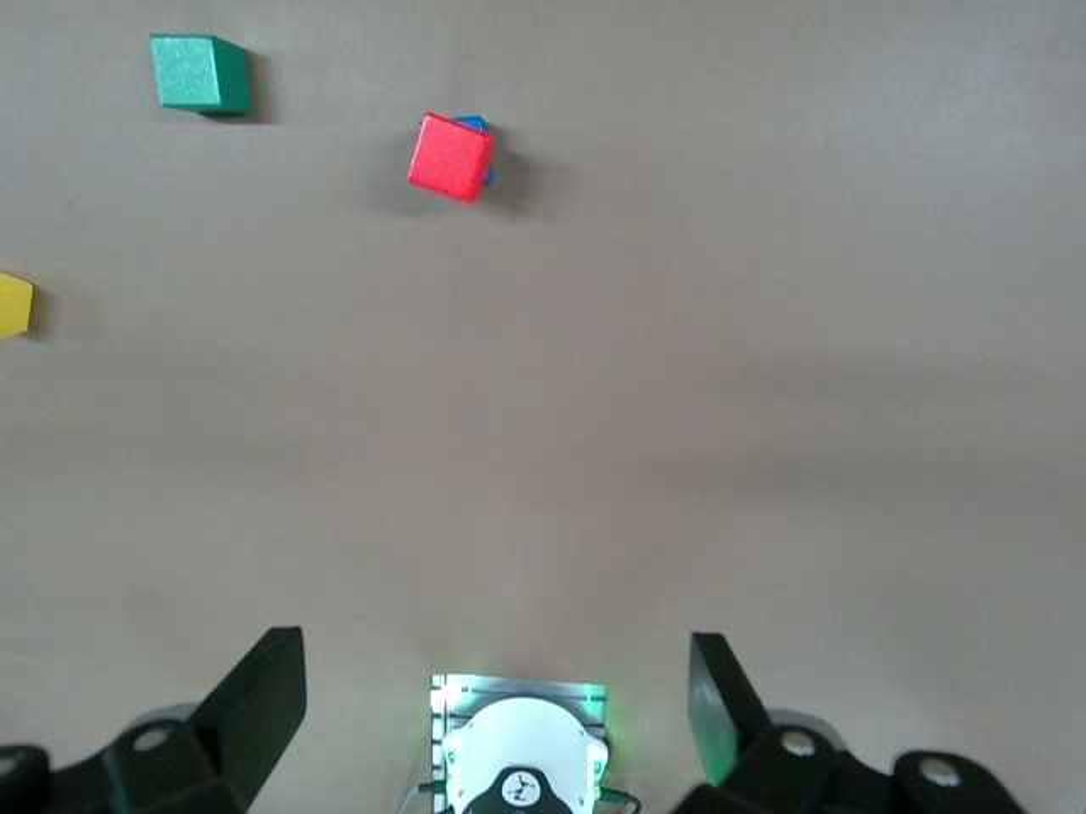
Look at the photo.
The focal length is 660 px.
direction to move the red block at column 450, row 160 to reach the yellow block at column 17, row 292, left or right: left
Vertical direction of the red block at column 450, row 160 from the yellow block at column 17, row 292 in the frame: up
